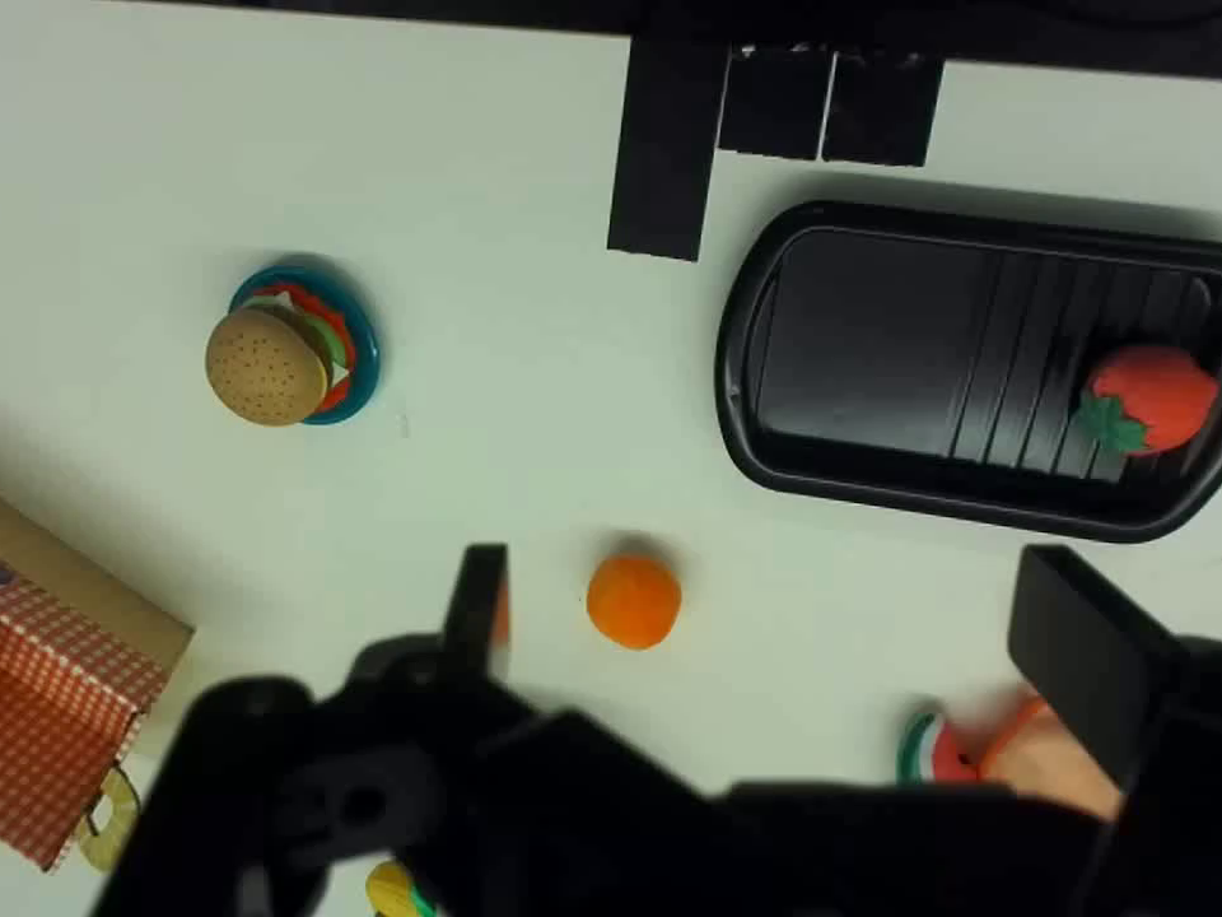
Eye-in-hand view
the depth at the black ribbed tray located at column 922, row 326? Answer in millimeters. approx. 489 mm
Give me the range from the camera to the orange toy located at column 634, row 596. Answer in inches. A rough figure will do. approx. 21 in
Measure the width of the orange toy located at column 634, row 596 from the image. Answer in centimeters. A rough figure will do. approx. 5 cm
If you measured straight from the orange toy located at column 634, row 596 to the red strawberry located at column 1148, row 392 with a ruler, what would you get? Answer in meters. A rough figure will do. approx. 0.28 m
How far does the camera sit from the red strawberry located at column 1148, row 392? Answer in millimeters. approx. 434 mm
